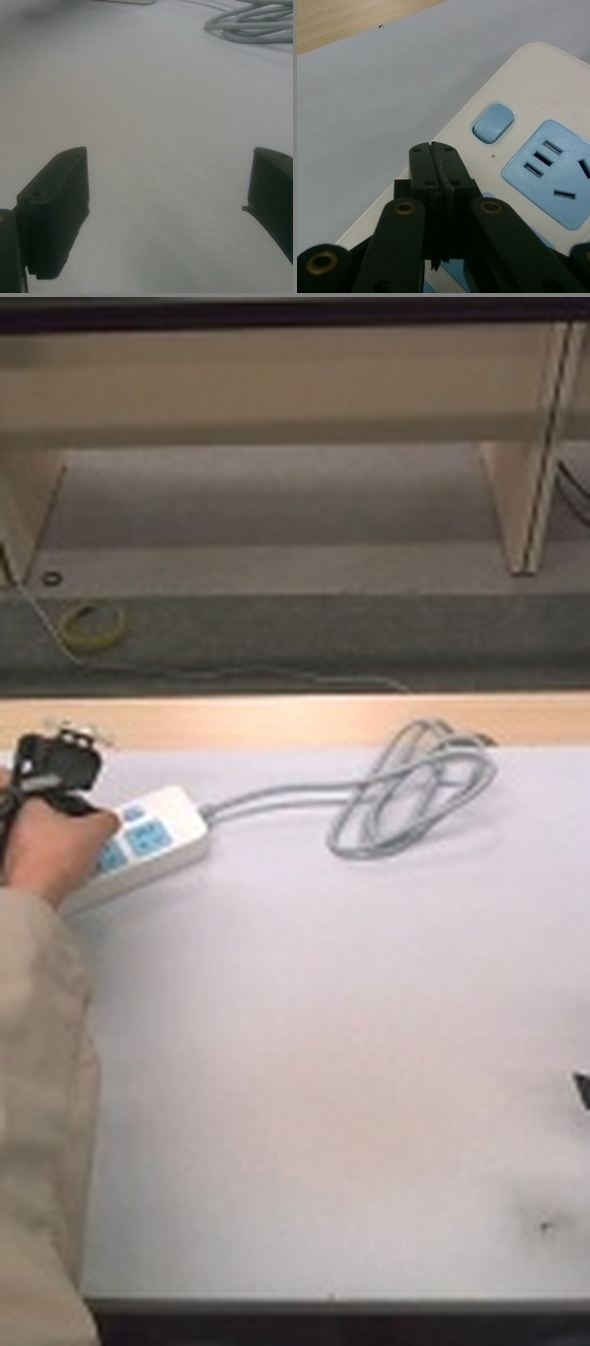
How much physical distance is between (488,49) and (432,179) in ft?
0.391

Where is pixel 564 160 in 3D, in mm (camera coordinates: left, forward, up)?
(-48, 113, -6)

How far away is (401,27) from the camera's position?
0.181m

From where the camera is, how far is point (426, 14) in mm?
184

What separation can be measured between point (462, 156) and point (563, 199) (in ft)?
0.137

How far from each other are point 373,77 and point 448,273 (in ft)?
0.422

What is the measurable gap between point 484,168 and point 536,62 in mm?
57

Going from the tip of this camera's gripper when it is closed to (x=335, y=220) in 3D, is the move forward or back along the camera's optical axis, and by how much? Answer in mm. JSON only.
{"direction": "forward", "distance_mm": 24}

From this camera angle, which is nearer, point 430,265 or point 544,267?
point 544,267

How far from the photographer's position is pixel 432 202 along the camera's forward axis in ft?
0.251

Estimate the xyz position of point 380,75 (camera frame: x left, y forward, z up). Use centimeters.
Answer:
(4.1, 16.9, 4.6)

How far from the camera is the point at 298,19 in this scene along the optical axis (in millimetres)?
219

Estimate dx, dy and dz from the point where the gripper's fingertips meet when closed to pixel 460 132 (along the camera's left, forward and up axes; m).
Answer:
(-0.012, 0.006, 0.014)

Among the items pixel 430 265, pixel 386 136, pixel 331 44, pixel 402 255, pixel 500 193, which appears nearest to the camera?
pixel 402 255

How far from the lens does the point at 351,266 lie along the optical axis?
0.179ft

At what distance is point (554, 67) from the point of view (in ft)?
0.421

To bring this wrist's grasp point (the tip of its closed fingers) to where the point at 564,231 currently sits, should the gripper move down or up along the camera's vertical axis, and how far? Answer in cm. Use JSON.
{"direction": "down", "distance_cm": 2.4}

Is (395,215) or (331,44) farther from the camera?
(331,44)

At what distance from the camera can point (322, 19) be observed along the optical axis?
0.217m

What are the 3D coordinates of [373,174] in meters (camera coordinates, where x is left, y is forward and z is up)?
(0.040, 0.146, -0.016)

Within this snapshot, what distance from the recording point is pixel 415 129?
0.506 ft

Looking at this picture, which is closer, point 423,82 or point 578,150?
point 578,150

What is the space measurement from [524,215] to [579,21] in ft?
0.440

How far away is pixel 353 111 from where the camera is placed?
0.160 metres

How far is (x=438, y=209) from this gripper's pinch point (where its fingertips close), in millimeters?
38

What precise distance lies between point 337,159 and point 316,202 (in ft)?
0.089

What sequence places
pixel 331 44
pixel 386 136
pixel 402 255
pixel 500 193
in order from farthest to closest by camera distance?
pixel 331 44 → pixel 386 136 → pixel 500 193 → pixel 402 255
